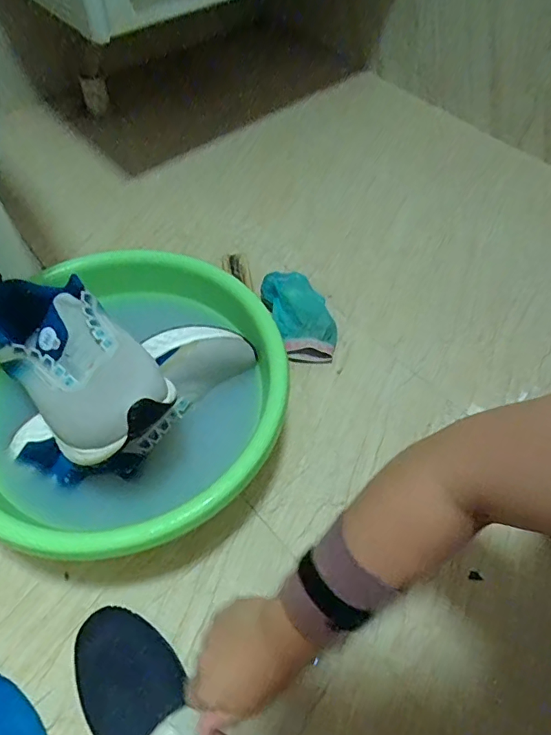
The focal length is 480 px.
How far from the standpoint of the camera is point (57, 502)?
0.492 m

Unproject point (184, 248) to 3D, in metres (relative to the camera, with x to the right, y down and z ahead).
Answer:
(-0.157, -0.206, 0.827)

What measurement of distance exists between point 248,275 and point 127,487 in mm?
377

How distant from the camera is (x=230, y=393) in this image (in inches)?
22.20

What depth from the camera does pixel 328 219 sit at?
0.980 metres

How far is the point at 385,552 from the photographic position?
362mm

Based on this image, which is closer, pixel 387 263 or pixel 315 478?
pixel 315 478

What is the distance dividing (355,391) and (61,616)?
435 mm

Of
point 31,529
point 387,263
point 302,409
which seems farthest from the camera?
point 387,263

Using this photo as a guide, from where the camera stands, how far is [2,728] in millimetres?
447

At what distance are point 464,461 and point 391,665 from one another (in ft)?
0.926

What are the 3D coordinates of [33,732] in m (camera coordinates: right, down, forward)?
(-0.227, 0.343, 0.451)

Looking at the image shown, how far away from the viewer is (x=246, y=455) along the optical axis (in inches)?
19.70

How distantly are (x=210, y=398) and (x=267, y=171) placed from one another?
1.997 feet

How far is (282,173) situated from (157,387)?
691 mm

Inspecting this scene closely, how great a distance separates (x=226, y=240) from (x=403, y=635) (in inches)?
23.39

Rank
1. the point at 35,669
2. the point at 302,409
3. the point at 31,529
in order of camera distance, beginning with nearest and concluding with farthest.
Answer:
the point at 31,529
the point at 35,669
the point at 302,409

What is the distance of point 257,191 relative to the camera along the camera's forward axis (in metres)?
1.027

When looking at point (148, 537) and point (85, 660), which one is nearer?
point (148, 537)

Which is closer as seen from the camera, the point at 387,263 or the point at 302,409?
the point at 302,409

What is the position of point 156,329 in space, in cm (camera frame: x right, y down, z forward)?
(-16.0, -5.2, 64.1)

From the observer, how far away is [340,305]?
0.754m

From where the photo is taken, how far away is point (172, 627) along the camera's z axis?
1.637 feet
